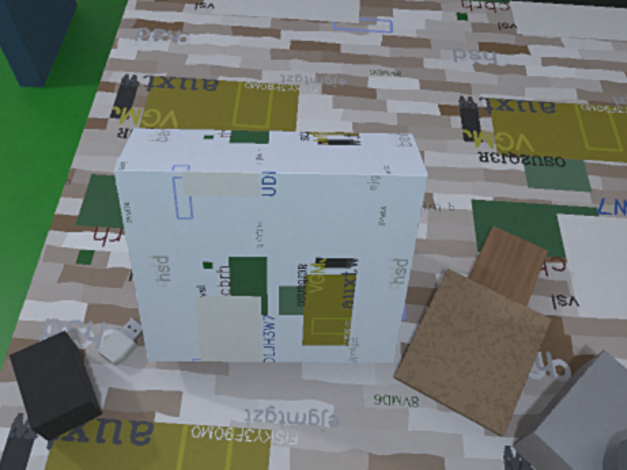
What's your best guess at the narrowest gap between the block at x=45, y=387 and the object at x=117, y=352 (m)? Approximately 0.011m.
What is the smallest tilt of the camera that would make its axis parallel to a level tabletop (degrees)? Approximately 58 deg.
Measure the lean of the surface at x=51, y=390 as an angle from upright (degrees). Approximately 90 deg.
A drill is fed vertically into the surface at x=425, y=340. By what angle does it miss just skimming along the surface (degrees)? Approximately 80 deg.
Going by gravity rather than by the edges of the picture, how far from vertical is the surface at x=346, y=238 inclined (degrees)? Approximately 22 deg.
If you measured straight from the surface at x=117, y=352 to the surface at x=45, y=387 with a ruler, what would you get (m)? Approximately 0.049m.
